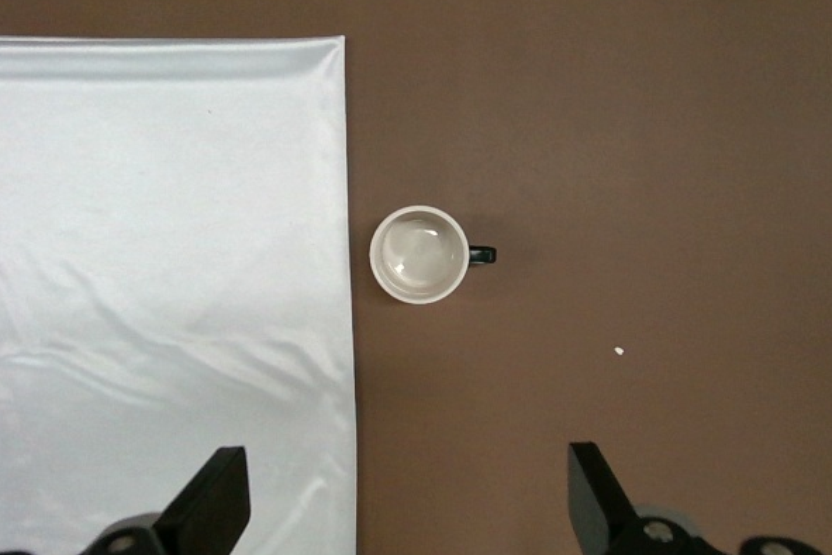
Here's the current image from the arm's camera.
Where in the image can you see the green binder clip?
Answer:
No green binder clip visible
